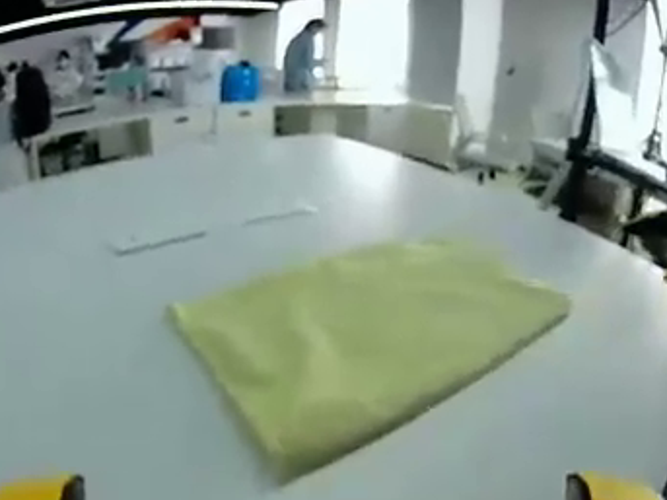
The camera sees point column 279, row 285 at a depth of 16.4 inches.
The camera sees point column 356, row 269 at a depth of 17.9 inches.
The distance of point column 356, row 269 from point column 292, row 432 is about 9.3 inches.
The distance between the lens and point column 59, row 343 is 12.2 inches.
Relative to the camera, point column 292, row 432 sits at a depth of 9.7 inches.
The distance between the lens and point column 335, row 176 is 32.7 inches.
